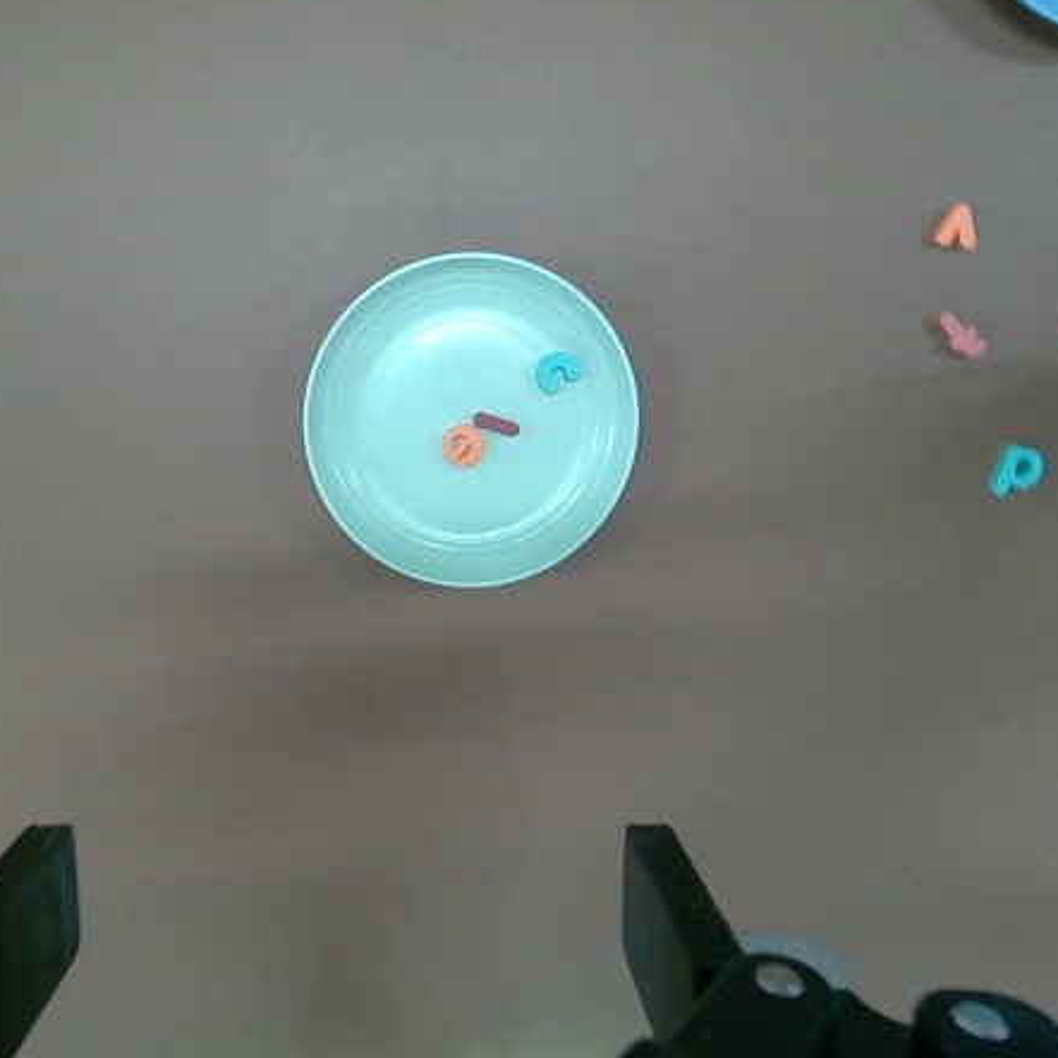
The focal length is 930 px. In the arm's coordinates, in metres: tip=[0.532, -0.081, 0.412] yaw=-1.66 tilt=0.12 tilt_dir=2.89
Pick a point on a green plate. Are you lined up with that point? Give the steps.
Green plate: pixel (405, 460)
Going straight down, the gripper lands at: (408, 459)
Gap right in the picture ~ -0.001 m
Gap up in the picture ~ -0.001 m
Picture right, in the arm's axes = (cos(yaw), sin(yaw)) = (cos(-1.66), sin(-1.66)) = (-0.089, -0.996)
Picture up, in the arm's axes = (-sin(yaw), cos(yaw)) = (0.996, -0.089)
Move = gap right * picture right + gap up * picture up = -0.001 * (-0.089, -0.996) + (-0.001) * (0.996, -0.089) = (-0.001, 0.001) m
Target = tip + move = (0.532, -0.081) + (-0.001, 0.001) = (0.531, -0.080) m
Length of the move = sqrt((-0.001)**2 + 0.001**2) = 0.001 m
Lined up (within 0.02 m)? 0.001 < 0.02, so yes
